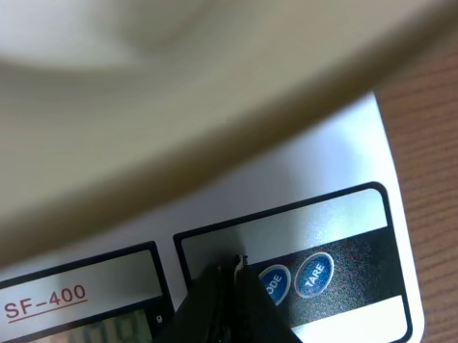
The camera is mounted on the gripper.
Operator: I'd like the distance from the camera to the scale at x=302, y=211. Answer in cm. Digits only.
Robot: 9.7
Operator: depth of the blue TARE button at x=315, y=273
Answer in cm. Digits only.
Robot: 9.8
